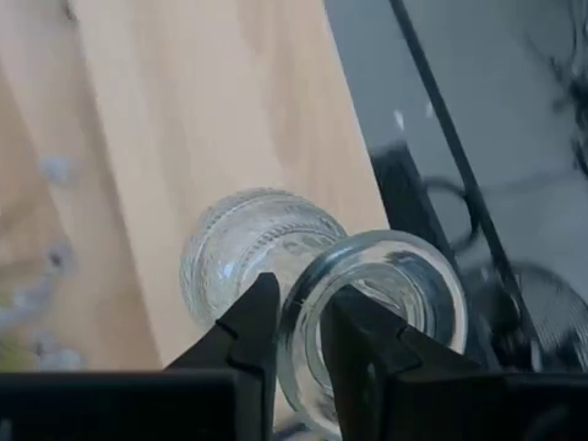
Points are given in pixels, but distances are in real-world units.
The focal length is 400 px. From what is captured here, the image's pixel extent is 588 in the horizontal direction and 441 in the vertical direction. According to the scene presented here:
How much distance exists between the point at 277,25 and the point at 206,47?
0.06 meters

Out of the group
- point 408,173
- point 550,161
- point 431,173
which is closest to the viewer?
point 408,173

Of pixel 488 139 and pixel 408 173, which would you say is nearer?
pixel 408 173

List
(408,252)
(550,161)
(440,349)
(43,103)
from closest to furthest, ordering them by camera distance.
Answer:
(440,349)
(408,252)
(43,103)
(550,161)

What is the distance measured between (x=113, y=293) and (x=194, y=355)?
1.138 ft

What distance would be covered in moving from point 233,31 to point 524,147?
76.35 inches

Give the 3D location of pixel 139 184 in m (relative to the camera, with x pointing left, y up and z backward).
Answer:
(0.102, 0.024, -0.252)

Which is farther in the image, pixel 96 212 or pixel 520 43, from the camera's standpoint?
pixel 520 43

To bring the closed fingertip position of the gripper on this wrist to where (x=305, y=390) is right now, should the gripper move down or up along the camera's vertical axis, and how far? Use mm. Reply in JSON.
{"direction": "down", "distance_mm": 25}

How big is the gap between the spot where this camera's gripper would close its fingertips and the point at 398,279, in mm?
30

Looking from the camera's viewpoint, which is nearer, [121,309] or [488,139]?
[121,309]

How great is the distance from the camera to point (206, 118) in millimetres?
277

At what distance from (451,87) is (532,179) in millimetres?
561

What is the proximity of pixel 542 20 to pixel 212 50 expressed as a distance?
2.37 metres

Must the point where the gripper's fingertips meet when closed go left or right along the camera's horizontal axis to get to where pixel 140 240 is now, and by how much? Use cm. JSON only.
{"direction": "left", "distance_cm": 10.0}

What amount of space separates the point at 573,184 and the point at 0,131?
89.60 inches

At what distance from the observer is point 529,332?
3.791ft

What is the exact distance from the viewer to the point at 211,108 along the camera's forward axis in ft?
0.92

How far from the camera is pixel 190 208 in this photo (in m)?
0.26

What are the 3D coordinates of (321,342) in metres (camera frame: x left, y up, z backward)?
(-0.007, -0.030, -0.099)

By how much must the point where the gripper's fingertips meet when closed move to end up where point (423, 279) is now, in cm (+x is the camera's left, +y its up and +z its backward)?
(-3.6, 0.2, -0.7)

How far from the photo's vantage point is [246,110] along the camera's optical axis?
29.1 centimetres

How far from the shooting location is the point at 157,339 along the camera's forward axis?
0.802 ft

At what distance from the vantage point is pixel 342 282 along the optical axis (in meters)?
0.10

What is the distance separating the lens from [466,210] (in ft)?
4.71

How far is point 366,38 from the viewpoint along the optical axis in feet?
5.34

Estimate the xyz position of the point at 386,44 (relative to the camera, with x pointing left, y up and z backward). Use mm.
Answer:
(-374, 720, -1664)
